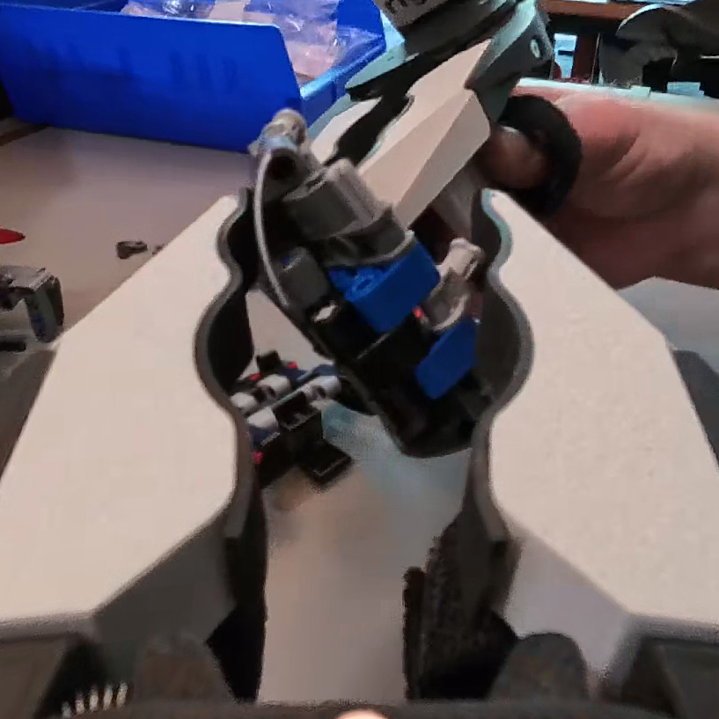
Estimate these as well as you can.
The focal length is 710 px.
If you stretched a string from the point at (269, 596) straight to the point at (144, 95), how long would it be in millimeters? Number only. 441
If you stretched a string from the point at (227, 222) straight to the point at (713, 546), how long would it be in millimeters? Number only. 84
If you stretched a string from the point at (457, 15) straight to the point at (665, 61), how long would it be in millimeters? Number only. 1731
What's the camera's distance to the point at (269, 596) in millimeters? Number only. 238
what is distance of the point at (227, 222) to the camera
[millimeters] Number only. 117
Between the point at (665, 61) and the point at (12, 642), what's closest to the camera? point at (12, 642)
